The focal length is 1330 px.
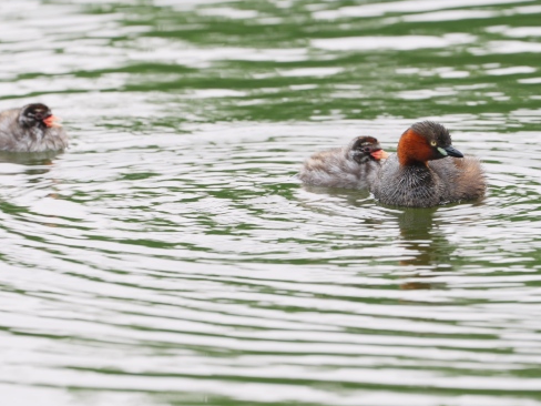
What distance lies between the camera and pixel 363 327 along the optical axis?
736 cm

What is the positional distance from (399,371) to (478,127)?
623 centimetres

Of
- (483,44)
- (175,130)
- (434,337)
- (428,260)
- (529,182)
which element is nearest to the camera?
(434,337)

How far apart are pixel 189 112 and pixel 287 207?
12.2ft

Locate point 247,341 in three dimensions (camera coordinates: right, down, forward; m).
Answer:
(-0.12, 0.75, 7.27)

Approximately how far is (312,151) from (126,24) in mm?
6408

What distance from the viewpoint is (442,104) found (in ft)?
44.3

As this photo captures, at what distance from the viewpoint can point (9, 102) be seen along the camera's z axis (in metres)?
14.6

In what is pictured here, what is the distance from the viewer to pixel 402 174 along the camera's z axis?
10671 mm

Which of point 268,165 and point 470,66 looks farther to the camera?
point 470,66

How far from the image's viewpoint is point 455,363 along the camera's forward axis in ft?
22.4

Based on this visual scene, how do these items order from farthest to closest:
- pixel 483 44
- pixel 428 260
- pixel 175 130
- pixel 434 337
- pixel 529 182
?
pixel 483 44, pixel 175 130, pixel 529 182, pixel 428 260, pixel 434 337

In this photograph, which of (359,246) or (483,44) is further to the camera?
(483,44)

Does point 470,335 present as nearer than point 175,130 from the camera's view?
Yes

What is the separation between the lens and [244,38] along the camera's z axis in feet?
55.2

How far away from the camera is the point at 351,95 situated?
553 inches

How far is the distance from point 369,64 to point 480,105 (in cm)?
221

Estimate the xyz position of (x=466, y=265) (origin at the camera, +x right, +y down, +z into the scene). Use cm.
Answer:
(125, 40, 847)

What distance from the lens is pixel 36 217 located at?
9999 mm

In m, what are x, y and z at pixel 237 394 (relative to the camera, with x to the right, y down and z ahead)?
(-0.16, 0.95, 6.65)

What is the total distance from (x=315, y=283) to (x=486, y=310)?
1117 mm

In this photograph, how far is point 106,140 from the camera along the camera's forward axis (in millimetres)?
12896

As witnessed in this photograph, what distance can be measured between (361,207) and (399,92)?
3.72 meters
